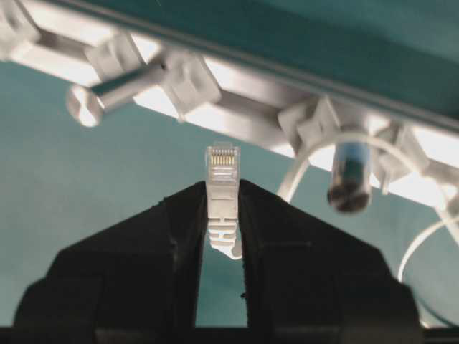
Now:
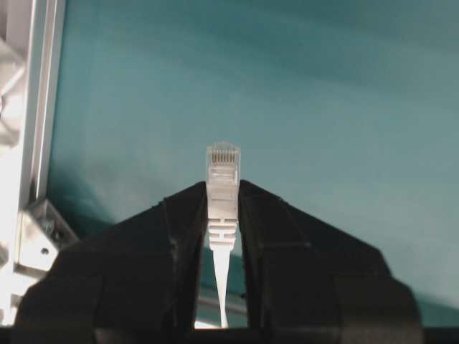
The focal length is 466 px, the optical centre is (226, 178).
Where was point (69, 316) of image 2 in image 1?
on the gripper
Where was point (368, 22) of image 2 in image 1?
out of view
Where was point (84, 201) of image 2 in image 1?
out of view
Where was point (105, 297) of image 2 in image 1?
on the gripper
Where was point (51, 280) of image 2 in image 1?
on the gripper
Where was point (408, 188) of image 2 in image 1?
out of view
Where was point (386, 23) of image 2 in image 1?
out of view
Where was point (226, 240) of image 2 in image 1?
moved
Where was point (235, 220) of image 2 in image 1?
moved
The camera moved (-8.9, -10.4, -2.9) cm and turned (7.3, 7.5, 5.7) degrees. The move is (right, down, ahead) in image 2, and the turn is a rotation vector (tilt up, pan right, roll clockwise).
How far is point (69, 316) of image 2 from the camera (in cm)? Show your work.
Same point in image 1: it moves with the camera, so can't triangulate
Depth ≈ 6.9 cm
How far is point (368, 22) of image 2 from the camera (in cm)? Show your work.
Same point in image 1: out of view, so can't triangulate
Depth ≈ 20.1 cm
